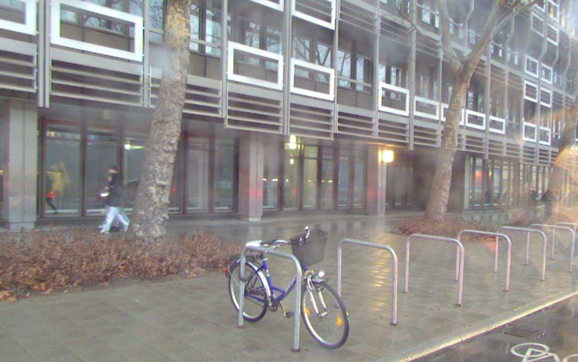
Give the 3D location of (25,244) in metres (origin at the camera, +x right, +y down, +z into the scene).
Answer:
(-4.23, 0.97, 7.73)

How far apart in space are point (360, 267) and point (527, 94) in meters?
25.8

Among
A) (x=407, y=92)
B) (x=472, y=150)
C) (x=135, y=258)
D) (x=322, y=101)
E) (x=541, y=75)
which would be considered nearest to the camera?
(x=135, y=258)

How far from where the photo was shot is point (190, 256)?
7667 millimetres

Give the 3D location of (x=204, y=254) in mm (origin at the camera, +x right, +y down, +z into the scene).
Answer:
(-1394, 1168, 7906)

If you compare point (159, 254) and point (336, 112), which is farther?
point (336, 112)

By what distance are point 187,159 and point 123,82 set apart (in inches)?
207

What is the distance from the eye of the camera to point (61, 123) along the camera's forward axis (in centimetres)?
1550

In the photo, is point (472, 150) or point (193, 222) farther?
point (472, 150)

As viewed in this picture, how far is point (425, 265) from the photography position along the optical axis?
9191 millimetres

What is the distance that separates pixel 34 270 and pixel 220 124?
35.4 feet

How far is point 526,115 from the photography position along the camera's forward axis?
33.3 metres

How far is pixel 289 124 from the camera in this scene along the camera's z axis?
15990 millimetres

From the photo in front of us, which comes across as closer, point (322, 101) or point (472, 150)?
point (322, 101)

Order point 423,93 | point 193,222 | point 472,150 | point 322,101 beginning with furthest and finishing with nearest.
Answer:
1. point 472,150
2. point 423,93
3. point 322,101
4. point 193,222

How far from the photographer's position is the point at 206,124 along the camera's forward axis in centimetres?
1622

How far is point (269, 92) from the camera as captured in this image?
15542mm

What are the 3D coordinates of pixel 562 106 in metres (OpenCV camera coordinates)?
(20.99, -5.46, 37.32)

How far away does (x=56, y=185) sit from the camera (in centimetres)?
3152

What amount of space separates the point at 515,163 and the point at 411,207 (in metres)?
9.13

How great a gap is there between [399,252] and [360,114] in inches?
401

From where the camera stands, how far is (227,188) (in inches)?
921

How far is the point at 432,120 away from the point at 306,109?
10.2m
